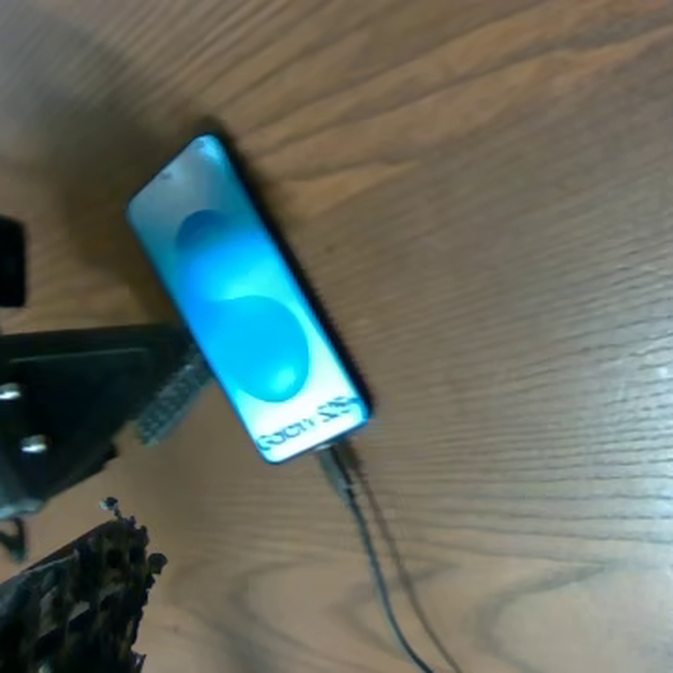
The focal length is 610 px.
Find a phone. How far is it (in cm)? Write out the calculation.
Position in the image: (223, 264)
Edges: (168, 164), (321, 445)
Size in pixels = sqrt((321 - 168)^2 + (445 - 164)^2) = 320 px
Real size: about 15.9 cm
Depth = focal length * real size / size in pixels = 610 * 15.9 / 320 = 30.3 cm
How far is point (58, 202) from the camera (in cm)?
38.7
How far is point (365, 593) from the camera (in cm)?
34.3
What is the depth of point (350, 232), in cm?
26.4
